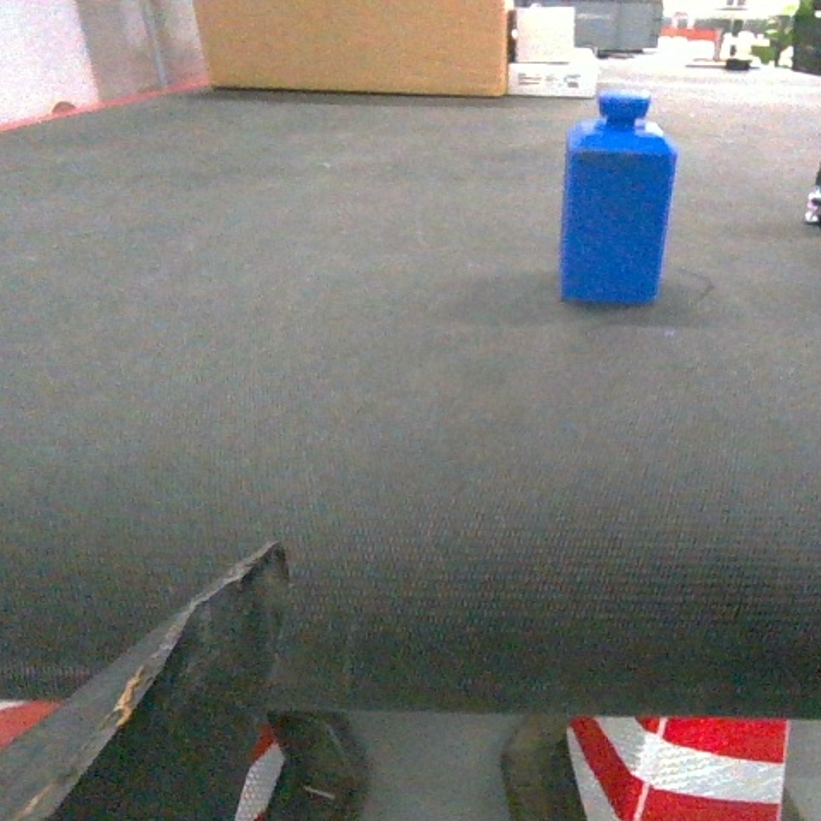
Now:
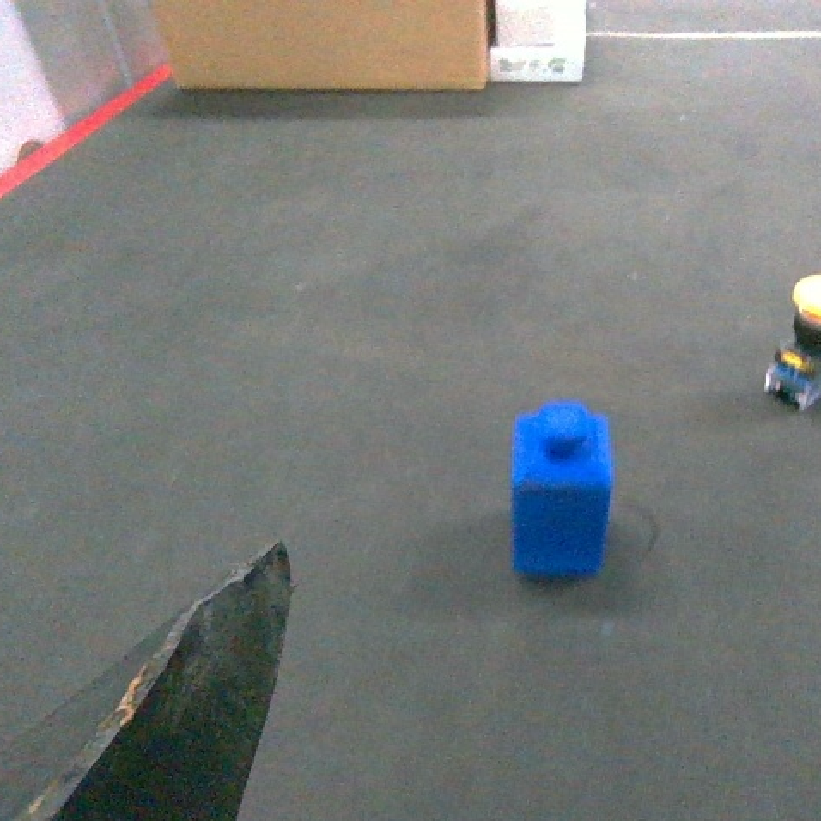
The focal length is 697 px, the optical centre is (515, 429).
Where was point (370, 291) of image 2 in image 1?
[397, 171]
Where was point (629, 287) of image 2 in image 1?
hidden
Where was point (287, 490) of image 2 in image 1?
[313, 256]
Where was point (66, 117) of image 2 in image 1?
[102, 96]
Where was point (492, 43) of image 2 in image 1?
[511, 60]
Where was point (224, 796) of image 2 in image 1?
on the gripper
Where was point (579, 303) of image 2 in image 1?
hidden
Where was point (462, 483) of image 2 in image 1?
[500, 256]
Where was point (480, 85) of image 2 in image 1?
[498, 92]
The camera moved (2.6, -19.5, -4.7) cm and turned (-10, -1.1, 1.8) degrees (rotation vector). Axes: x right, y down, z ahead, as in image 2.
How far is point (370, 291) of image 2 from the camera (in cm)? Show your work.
Same point in image 1: (397, 171)
Lens distortion: small
Without the rotation = (397, 171) rotated by (10, 1.1, -1.8) degrees = (391, 27)
Shift in y = 27 - 291 = -264 px
Pixels from centre = 27 - 429 = -402 px
Depth = (focal length * move down - pixels from centre * move ahead) / shift = (697 * (-19.5) - (-402) * (-4.7)) / (-264) = (-13591.5 - 1889.4) / (-264) = -15480.9 / (-264) = 58.6 cm
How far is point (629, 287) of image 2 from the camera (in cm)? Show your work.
Same point in image 1: hidden, so can't triangulate
Depth: about 58.5 cm
